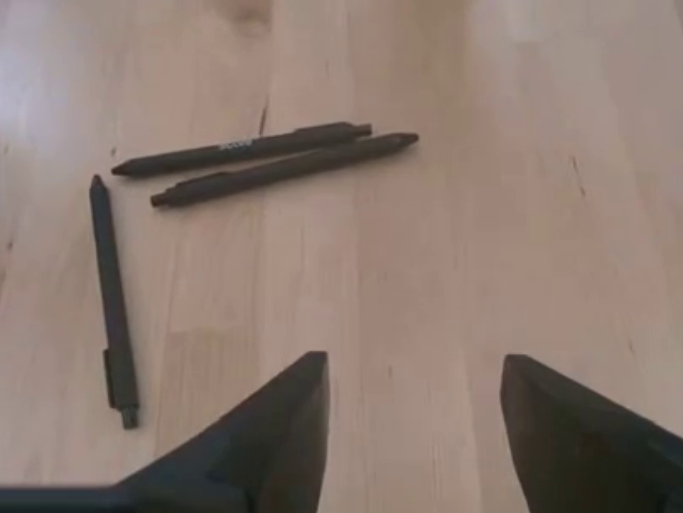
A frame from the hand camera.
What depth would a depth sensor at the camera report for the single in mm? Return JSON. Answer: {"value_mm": 270}
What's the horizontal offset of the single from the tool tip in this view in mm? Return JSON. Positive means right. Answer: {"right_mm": -136}
